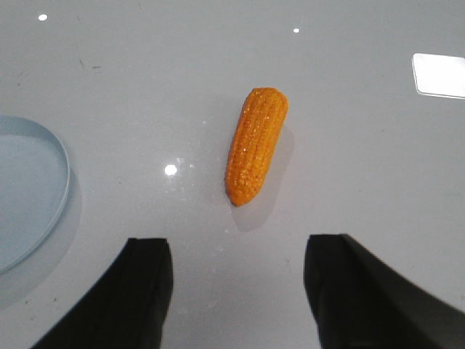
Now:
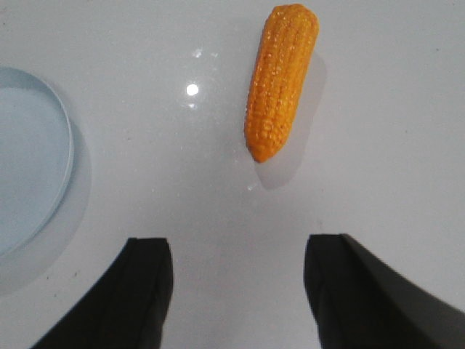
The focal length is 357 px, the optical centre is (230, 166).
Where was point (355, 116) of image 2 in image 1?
[316, 176]
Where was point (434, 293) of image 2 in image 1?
hidden
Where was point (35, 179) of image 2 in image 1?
[27, 213]
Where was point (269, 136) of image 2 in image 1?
[245, 183]
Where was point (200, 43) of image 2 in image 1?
[188, 112]
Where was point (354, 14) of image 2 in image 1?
[314, 101]
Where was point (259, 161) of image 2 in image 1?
[236, 204]
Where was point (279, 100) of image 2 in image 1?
[255, 156]
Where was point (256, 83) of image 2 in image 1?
[236, 142]
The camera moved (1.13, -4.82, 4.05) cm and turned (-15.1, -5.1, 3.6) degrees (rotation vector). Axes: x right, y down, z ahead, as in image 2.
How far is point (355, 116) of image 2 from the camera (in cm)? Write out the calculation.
In image 1: (316, 176)
Lens distortion: small
Corrected for the turn = (316, 176) rotated by (15.1, 5.1, -3.6) degrees = (351, 72)
Shift in y = 72 - 116 = -44 px
Pixels from centre = 72 - 166 = -94 px
Depth = (focal length * move down - pixels from centre * move ahead) / shift = (357 * (-4.82) - (-94) * 4.05) / (-44) = (-1720.74 - (-380.7)) / (-44) = -1340.04 / (-44) = 30.5 cm
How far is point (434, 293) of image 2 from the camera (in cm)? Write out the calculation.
In image 1: hidden, so can't triangulate
Depth by eye ≈ 26.2 cm
